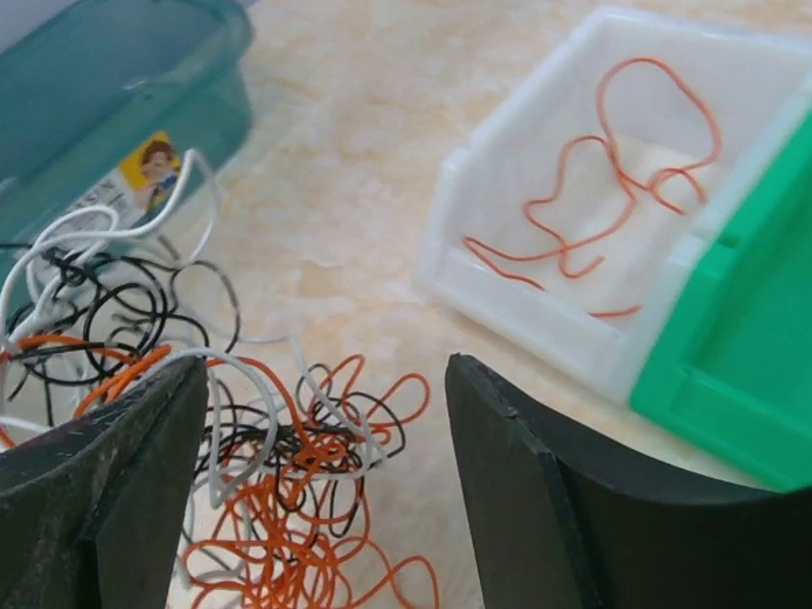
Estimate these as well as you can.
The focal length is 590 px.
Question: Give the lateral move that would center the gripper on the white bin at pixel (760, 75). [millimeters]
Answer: right 204 mm

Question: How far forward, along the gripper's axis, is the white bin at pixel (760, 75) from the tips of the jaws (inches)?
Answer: 7.0 in

